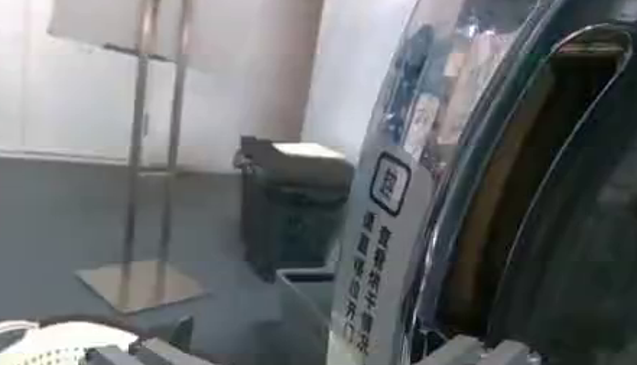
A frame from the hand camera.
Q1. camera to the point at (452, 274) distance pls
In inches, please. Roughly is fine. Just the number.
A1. 7

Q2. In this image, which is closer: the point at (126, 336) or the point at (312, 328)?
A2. point at (126, 336)

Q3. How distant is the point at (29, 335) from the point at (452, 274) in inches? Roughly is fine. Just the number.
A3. 28

